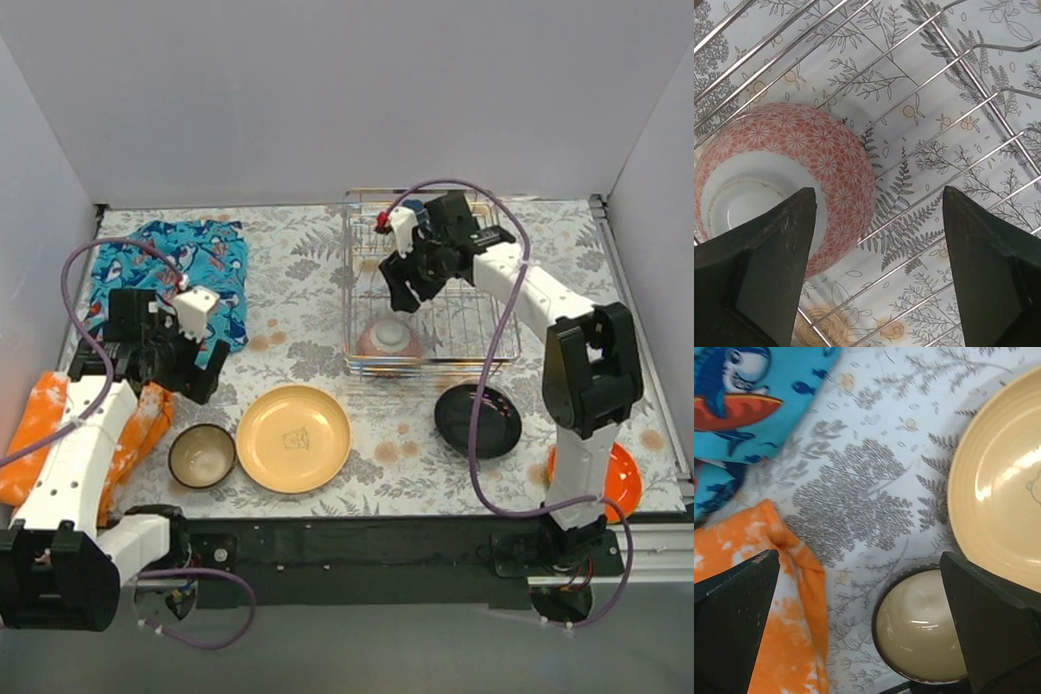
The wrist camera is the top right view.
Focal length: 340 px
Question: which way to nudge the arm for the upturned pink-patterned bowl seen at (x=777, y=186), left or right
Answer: left

